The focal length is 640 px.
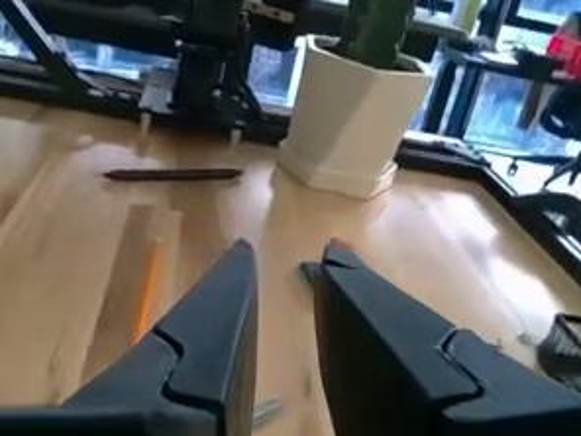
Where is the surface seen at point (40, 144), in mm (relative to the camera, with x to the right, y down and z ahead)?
(-244, -71, 602)

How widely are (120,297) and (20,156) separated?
23.3 centimetres

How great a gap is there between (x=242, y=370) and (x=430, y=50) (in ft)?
3.532

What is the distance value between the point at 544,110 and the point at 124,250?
3368 millimetres

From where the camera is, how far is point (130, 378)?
6.4 centimetres

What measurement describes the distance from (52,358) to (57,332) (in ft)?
0.079

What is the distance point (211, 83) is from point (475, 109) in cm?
337.3

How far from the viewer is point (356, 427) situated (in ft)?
0.288

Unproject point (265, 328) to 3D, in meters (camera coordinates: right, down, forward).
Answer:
(-0.017, 0.071, 0.423)

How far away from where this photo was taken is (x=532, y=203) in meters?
0.717

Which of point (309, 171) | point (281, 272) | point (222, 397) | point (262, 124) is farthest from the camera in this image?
point (262, 124)

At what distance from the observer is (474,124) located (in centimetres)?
388.9

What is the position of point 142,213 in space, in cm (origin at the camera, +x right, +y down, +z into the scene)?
(-12.4, -0.4, 52.6)

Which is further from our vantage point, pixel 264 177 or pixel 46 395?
pixel 264 177

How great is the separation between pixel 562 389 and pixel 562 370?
0.418 metres

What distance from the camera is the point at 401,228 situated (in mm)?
628

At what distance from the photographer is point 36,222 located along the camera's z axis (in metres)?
0.470

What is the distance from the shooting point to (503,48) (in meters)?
2.638

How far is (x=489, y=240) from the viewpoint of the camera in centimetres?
65.4

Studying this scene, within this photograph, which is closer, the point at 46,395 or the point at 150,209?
the point at 46,395

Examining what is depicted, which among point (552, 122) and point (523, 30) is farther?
point (523, 30)

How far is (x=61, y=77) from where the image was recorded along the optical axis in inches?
28.06

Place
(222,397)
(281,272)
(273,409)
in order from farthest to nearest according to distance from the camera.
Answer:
(281,272), (273,409), (222,397)
